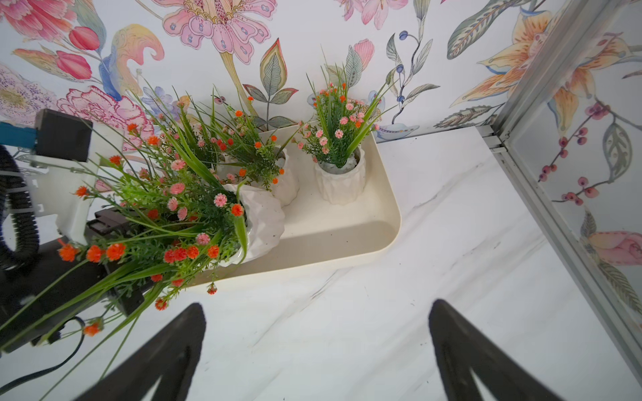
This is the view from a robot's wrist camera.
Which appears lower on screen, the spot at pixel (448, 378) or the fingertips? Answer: the spot at pixel (448, 378)
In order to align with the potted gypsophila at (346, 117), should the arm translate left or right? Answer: right
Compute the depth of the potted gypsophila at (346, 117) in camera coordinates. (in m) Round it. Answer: 0.31 m
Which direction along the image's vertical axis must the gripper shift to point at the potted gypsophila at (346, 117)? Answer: up
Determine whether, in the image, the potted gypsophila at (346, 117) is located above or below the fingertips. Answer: above
